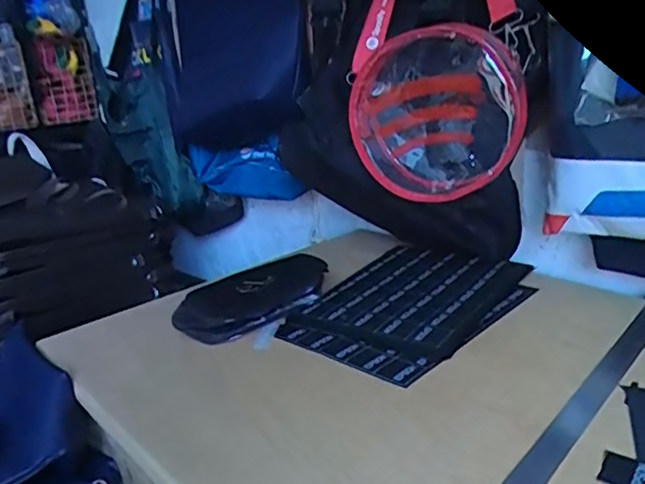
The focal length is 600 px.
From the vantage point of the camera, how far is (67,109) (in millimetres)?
1547

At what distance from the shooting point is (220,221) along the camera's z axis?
141.8cm

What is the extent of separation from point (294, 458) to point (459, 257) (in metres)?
0.464

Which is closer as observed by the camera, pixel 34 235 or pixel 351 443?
pixel 351 443

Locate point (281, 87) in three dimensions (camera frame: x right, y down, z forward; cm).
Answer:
(-6.4, -24.0, 92.7)

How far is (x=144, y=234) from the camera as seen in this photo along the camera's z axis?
3.581 feet

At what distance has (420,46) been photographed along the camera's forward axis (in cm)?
74.6

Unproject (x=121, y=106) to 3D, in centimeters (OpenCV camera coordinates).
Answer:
(-43.4, -29.2, 128.9)

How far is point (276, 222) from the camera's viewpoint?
1322mm

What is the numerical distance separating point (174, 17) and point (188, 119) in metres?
0.189

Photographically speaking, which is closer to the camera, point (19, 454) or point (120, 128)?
point (19, 454)

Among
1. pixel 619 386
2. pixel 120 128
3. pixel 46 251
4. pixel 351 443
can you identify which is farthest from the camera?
pixel 120 128

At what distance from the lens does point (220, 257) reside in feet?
4.935

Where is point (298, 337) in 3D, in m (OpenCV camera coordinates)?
(-0.028, 0.113, 0.707)

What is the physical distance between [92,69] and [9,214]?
0.531 meters

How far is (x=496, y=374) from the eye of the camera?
601 mm

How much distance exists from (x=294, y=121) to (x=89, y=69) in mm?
978

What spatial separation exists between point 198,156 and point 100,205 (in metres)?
0.218

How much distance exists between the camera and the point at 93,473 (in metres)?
0.671

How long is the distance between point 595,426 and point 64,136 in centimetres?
157.8

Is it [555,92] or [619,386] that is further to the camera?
[555,92]

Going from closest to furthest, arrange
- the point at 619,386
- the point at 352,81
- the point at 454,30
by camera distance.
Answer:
the point at 619,386, the point at 454,30, the point at 352,81

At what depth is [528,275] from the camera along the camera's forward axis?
0.825 meters
